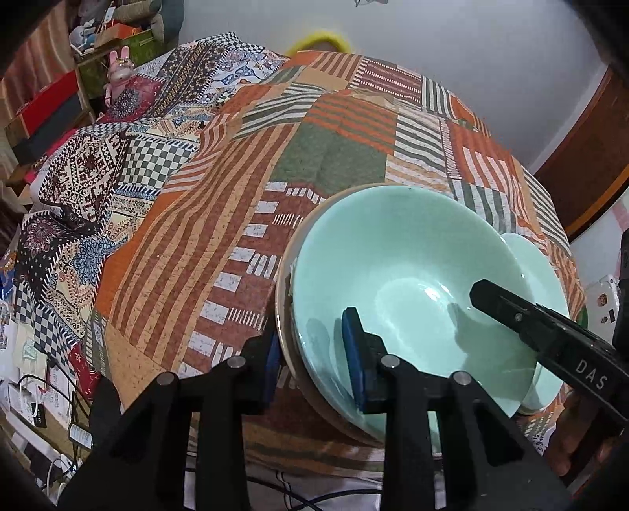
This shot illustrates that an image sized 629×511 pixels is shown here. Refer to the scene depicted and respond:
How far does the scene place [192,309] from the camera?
155 mm

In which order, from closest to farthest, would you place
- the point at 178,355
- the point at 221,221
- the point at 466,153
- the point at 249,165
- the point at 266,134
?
the point at 178,355 → the point at 221,221 → the point at 249,165 → the point at 266,134 → the point at 466,153

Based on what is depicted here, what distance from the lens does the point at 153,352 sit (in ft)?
0.46

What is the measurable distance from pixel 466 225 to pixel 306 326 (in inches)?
4.86

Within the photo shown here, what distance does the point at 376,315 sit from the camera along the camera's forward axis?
142 mm

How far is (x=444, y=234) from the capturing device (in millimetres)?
146

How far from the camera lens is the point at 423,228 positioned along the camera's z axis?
147 mm

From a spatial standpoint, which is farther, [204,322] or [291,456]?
[204,322]

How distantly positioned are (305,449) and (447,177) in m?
0.31

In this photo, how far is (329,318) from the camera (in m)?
0.12

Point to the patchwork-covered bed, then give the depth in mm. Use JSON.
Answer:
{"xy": [220, 220], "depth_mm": 198}

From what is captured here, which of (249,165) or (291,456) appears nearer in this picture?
(291,456)

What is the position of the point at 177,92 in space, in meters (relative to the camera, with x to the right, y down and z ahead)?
(-0.400, -0.466, 0.497)

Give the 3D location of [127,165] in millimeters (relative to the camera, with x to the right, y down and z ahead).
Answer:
(-364, -172, 338)

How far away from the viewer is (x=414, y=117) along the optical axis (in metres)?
0.31

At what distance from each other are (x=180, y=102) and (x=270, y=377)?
2.347ft

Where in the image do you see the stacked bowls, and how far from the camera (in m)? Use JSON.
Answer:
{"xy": [413, 275], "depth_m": 0.156}

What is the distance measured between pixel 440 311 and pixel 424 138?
25.9 cm

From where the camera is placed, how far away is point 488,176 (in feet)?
0.85
